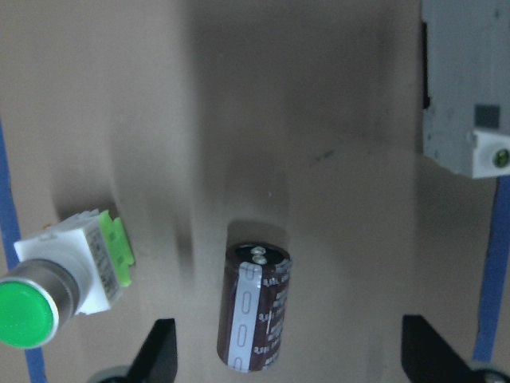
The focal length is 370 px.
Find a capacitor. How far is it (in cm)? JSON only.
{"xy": [257, 267], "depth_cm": 15.1}
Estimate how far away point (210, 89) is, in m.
0.161
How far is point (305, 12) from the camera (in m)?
0.153
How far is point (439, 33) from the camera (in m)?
0.139
